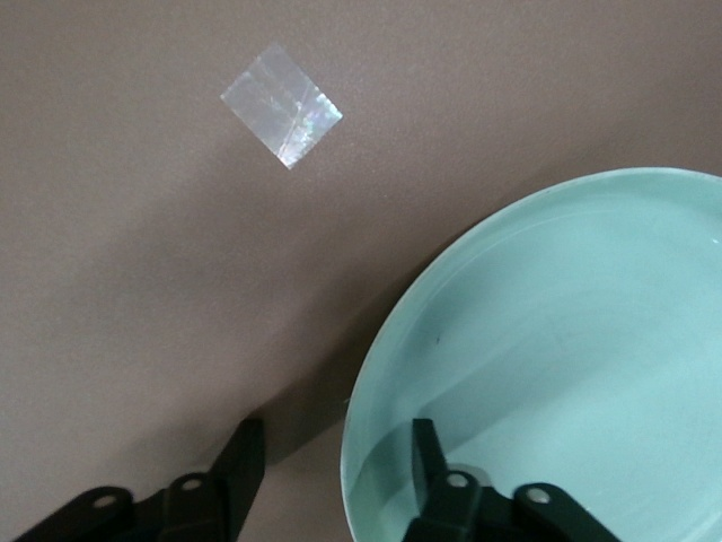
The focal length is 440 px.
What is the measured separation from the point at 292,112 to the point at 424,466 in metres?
0.110

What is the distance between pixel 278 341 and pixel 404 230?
0.054 meters

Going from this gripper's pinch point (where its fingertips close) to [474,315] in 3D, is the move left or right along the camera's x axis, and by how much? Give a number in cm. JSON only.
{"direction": "right", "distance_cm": 4.5}

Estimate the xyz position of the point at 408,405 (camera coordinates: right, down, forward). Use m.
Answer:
(0.015, 0.043, 0.143)

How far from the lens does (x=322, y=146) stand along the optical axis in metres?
0.130

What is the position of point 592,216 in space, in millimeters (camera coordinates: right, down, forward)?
(71, -18, 134)

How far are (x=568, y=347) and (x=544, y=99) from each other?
79 mm

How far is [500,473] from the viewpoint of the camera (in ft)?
0.497

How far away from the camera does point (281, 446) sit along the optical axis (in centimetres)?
14.9

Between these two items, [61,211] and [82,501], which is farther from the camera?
[61,211]

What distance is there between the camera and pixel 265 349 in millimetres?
141

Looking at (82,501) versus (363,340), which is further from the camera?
(363,340)

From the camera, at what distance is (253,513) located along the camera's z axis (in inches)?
6.00

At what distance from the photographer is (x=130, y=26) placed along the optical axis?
119 millimetres

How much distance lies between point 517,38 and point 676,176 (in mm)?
63

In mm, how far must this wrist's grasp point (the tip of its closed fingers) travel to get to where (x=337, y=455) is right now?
13

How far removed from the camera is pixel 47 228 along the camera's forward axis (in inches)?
5.04

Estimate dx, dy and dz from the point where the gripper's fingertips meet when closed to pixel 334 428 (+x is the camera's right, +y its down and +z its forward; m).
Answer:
(0.000, -0.010, -0.015)

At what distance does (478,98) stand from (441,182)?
0.027 metres

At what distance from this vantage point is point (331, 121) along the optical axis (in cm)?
12.9

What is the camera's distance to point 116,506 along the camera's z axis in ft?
0.341

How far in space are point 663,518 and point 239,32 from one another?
0.218 metres

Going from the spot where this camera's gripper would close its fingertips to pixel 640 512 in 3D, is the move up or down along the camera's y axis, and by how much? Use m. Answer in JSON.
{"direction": "down", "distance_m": 0.024}

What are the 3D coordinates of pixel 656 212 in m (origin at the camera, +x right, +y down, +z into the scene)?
(0.091, -0.020, 0.135)
